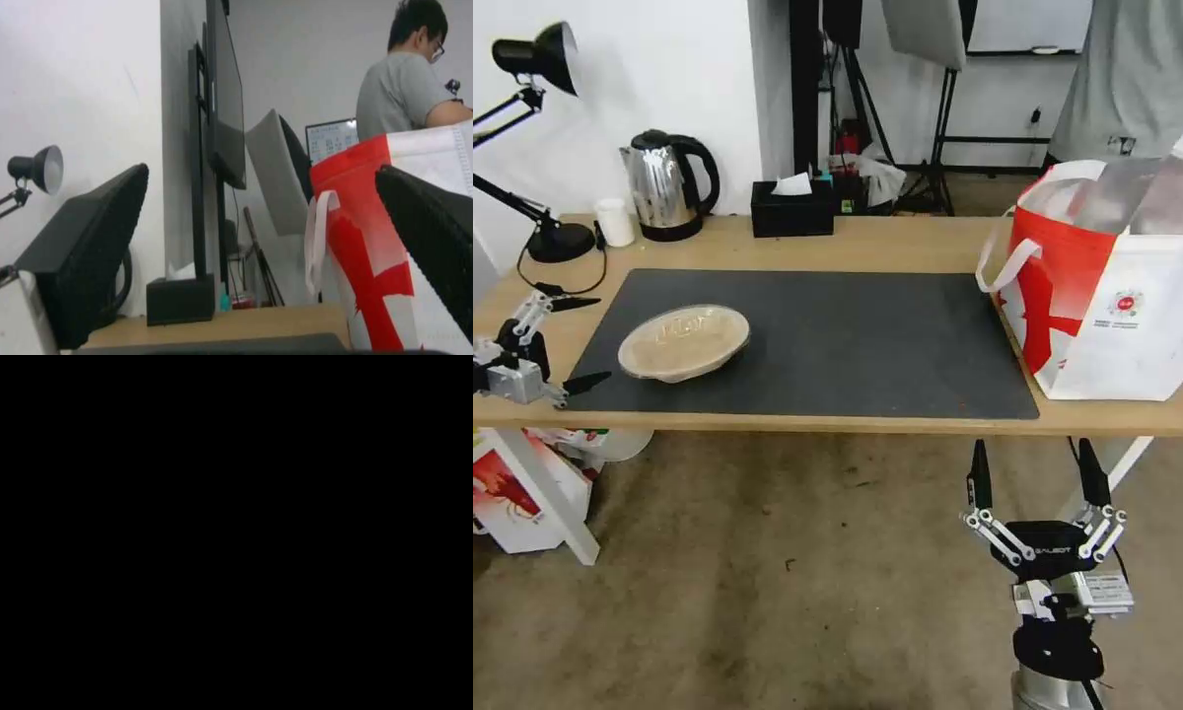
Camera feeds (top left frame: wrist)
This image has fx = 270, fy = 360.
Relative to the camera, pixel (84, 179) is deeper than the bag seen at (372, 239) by 28.5 inches.
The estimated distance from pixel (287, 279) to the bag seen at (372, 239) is 124.3 inches.
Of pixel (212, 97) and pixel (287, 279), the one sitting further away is pixel (287, 279).
